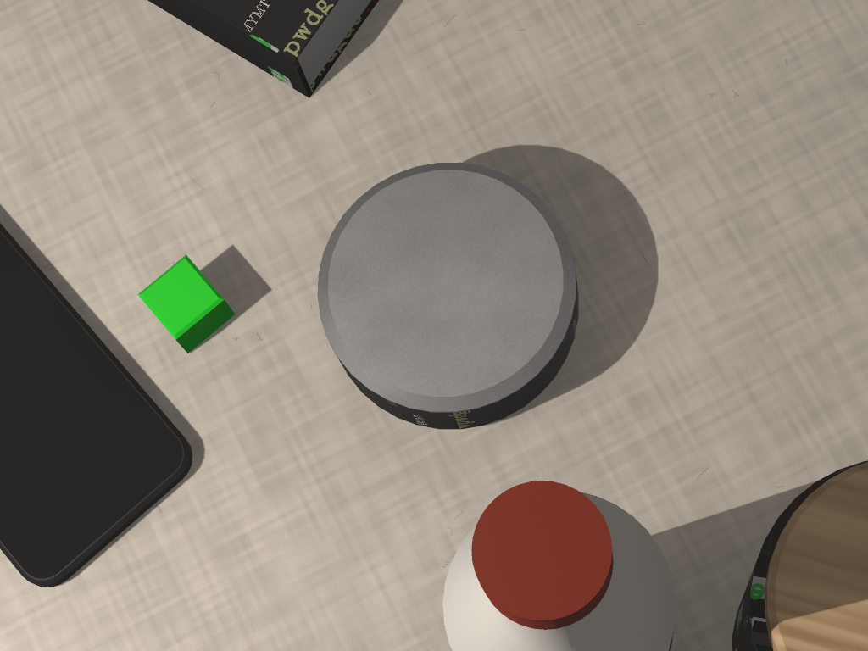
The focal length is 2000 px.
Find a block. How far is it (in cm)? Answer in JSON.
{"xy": [186, 303], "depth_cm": 67.0}
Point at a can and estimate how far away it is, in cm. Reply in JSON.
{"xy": [449, 295], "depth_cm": 64.7}
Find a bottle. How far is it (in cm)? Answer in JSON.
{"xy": [558, 577], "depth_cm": 42.4}
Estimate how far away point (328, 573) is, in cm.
66.3
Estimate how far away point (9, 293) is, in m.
0.69
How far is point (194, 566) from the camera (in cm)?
66.8
